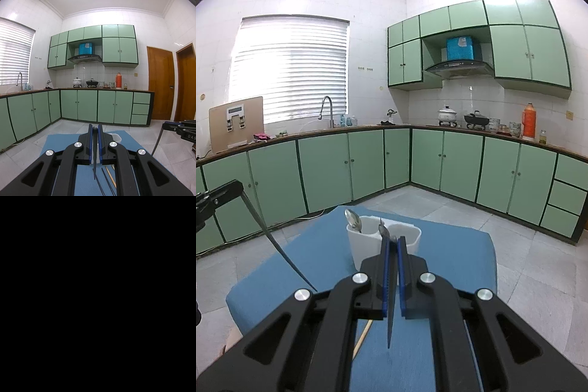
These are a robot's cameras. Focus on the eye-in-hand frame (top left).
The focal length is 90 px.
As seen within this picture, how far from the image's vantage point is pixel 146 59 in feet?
6.75

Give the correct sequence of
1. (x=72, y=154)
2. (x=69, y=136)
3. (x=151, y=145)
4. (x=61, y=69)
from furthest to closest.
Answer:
(x=61, y=69) > (x=151, y=145) > (x=69, y=136) > (x=72, y=154)

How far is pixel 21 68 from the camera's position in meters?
1.38

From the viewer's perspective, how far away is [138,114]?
1774mm

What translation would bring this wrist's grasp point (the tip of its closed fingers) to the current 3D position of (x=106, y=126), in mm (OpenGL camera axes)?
(184, -560, -1760)

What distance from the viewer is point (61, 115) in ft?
7.15

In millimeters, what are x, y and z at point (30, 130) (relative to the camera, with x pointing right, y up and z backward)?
(-1140, -538, -1176)

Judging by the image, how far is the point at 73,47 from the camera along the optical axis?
233.2 centimetres

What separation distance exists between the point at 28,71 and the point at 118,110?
2178 mm

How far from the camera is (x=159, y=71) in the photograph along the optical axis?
2.02m

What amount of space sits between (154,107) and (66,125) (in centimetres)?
229.7

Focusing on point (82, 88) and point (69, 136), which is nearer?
point (69, 136)

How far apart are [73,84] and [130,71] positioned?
1478 millimetres

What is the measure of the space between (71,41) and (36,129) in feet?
7.07

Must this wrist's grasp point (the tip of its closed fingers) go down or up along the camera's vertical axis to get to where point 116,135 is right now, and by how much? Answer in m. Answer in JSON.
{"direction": "down", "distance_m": 0.130}

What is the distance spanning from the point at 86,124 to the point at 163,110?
2.12 metres

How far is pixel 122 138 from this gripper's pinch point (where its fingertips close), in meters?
0.52

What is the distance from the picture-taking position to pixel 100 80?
2391 millimetres

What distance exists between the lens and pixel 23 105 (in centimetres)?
107.7

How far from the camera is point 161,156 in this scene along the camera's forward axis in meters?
0.84

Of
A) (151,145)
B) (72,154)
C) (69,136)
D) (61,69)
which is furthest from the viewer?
(61,69)

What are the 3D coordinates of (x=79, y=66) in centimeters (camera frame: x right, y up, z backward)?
(-50.4, 89.7, -246.7)

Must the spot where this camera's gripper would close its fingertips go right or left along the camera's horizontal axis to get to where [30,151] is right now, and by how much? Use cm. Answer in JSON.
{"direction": "left", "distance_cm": 91.5}

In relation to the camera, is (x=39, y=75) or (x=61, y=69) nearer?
(x=39, y=75)

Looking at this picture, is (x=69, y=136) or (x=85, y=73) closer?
(x=69, y=136)

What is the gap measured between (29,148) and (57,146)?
988 millimetres

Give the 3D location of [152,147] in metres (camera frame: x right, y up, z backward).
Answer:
(0.836, -0.729, -1.077)
